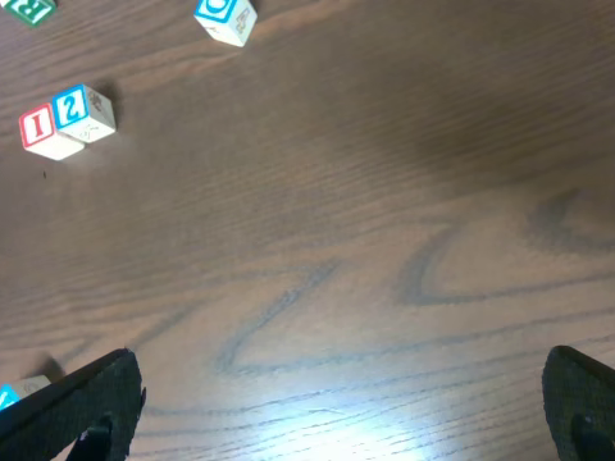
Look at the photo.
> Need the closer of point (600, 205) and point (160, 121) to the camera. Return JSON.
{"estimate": "point (600, 205)"}
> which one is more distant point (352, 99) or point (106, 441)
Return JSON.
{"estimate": "point (352, 99)"}
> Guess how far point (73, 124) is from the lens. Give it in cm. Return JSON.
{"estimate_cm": 32.3}
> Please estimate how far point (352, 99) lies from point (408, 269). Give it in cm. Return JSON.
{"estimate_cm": 12.8}
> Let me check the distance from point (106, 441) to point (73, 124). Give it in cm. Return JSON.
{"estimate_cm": 29.9}
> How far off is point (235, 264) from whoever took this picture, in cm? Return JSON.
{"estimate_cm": 30.4}
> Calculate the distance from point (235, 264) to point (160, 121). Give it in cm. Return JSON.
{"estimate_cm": 13.4}
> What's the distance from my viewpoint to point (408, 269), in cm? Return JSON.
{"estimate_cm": 27.0}
